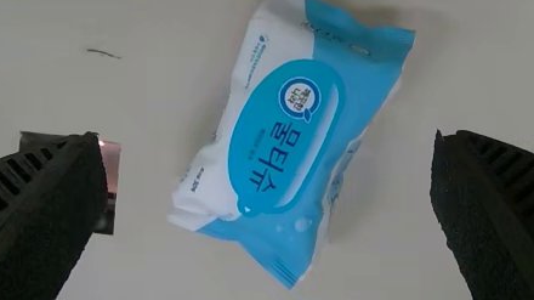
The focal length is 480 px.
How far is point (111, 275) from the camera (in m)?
0.300
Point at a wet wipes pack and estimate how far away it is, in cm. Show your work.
Position in the image: (314, 73)
Endpoints: (233, 240), (344, 12)
Span in the image = √((344 - 233)² + (240 - 12)²) = 254 px
True span ≈ 13.4 cm
Distance from the camera = focal length · true span / span in the image = 480 · 13.4 / 254 = 25.3 cm
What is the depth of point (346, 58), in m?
0.234
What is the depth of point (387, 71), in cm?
23.6
